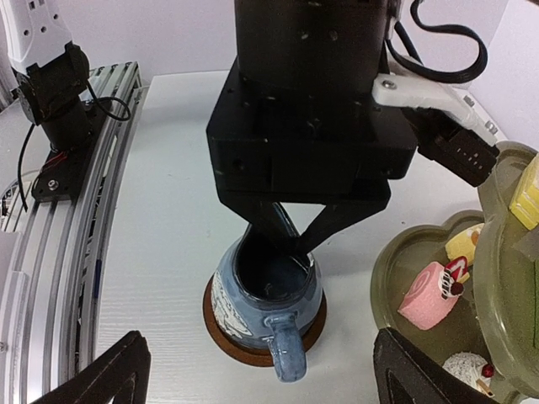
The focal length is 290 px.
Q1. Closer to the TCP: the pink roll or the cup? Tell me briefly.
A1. Looks like the cup.

